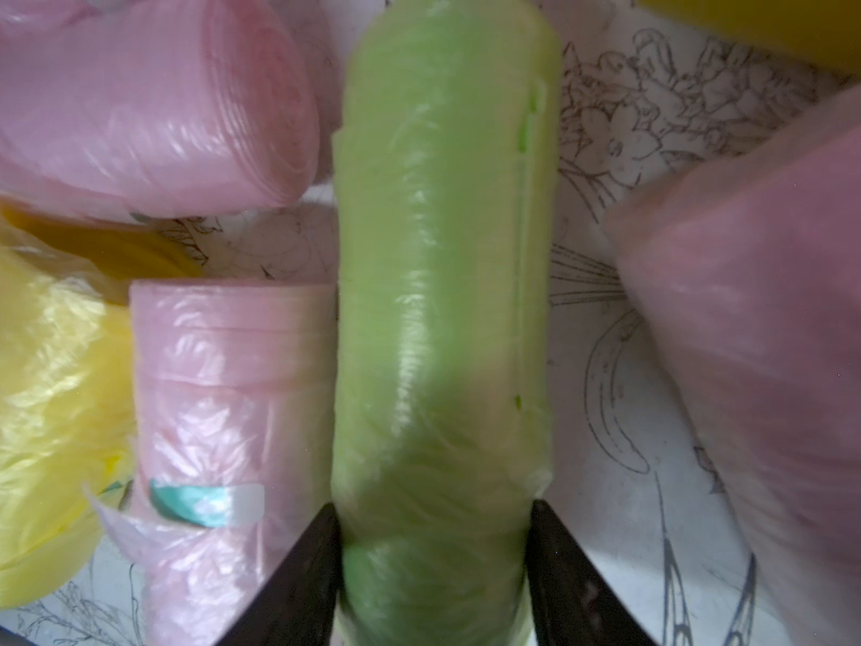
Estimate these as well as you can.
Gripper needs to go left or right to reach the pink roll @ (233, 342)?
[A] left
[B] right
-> A
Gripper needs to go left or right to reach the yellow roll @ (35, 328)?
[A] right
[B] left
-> B
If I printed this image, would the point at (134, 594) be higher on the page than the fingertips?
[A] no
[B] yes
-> A
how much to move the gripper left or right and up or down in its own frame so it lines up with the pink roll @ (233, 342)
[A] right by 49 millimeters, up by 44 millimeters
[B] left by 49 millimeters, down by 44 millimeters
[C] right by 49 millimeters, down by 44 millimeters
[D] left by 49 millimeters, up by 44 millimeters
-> D
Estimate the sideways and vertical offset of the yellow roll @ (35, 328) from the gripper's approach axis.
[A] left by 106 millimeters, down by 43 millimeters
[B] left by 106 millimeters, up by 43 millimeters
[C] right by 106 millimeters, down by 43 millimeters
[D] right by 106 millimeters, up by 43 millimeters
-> B
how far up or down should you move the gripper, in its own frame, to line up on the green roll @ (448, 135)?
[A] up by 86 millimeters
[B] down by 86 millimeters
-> A
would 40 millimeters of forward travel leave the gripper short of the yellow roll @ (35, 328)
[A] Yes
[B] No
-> B
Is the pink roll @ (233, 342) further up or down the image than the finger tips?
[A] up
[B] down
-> A
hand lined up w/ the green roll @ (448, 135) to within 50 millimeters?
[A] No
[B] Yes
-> A
